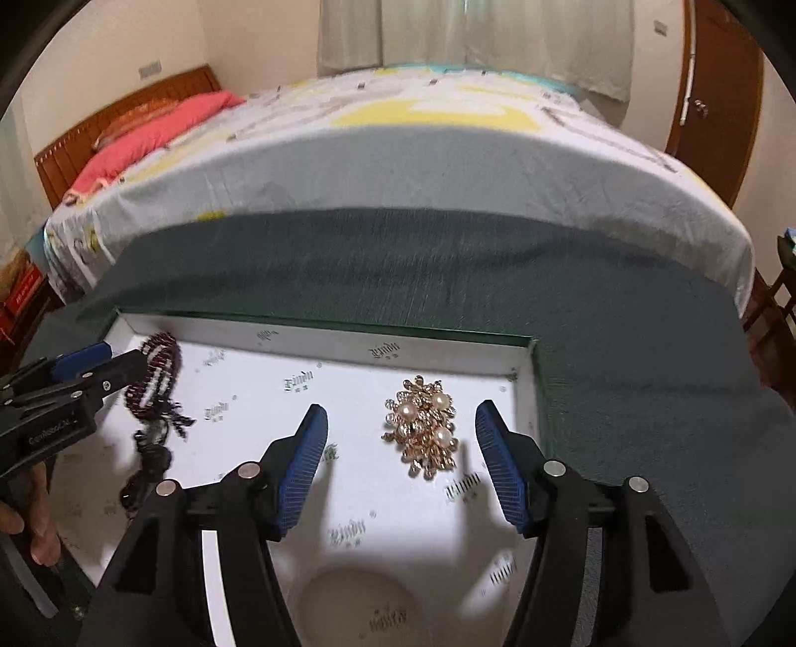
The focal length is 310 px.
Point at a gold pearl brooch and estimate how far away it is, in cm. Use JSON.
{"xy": [421, 414], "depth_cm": 14.2}
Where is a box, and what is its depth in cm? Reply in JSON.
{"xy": [388, 558], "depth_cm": 11.0}
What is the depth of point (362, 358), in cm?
16.9
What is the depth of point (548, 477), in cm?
7.0
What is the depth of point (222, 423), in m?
0.15
